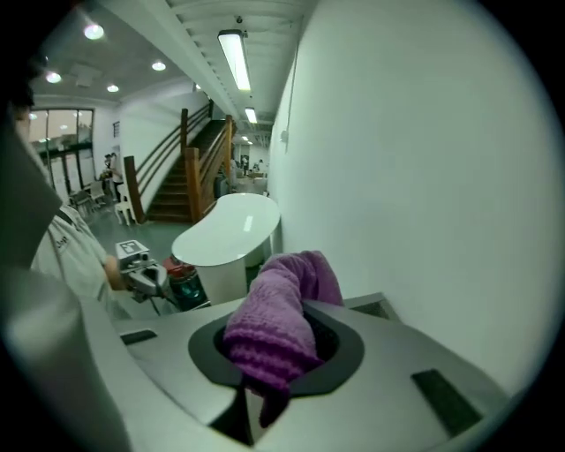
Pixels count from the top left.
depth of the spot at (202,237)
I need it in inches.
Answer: Estimated at 25.2 in.
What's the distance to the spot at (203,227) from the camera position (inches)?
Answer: Somewhere near 28.9 in.
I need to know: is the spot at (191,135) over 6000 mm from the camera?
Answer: nope
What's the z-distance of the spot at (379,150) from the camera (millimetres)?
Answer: The camera is 145 mm from the spot at (379,150).
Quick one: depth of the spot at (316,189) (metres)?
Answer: Roughly 0.371 m.
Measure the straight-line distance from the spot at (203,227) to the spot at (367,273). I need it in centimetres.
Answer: Close to 82.7 cm.
